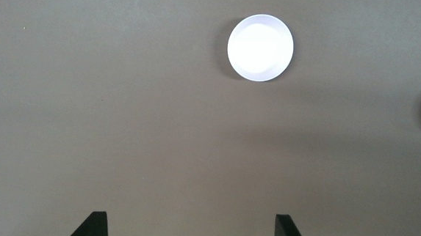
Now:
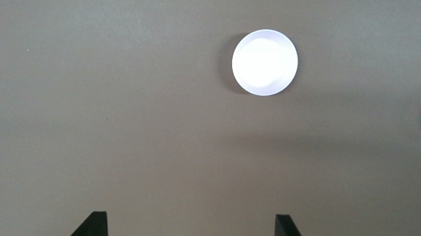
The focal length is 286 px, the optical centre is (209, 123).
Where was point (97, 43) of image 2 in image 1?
[93, 23]
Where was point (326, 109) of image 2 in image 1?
[321, 97]
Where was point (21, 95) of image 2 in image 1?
[17, 74]
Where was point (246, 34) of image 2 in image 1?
[243, 18]
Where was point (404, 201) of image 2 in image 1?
[394, 191]
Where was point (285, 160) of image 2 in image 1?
[278, 147]
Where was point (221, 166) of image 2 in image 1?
[214, 151]
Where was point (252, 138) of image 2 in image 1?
[245, 124]
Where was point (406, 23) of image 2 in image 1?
[405, 13]
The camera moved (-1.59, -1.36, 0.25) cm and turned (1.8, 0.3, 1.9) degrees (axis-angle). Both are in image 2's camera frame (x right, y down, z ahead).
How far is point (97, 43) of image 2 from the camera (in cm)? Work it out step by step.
Match in image 1: (93, 23)
Lens distortion: small
Without the rotation = (93, 23) rotated by (-1.8, -0.3, -1.9) degrees = (89, 37)
Shift in x = 89 - 97 = -8 px, too small to triangulate
Estimated depth ≈ 56.7 cm
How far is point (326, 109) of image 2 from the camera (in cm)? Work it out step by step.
Match in image 1: (321, 97)
Lens distortion: small
Without the rotation = (321, 97) rotated by (-1.8, -0.3, -1.9) degrees = (318, 102)
Shift in x = 318 - 326 = -8 px, too small to triangulate
Estimated depth ≈ 58.2 cm
